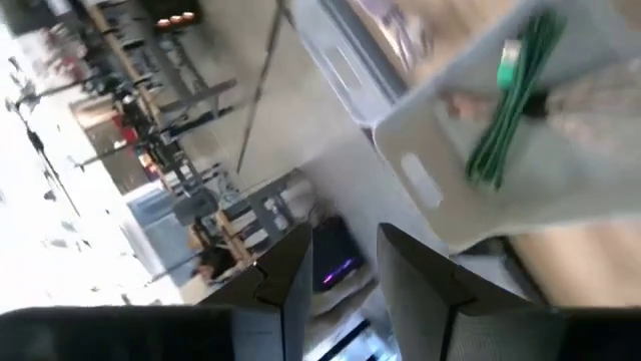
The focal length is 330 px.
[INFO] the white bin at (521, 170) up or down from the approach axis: down
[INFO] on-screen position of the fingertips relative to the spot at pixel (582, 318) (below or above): above
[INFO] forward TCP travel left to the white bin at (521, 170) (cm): 18.8
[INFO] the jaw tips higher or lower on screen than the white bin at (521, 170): lower
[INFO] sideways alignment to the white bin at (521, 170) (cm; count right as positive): +17.2
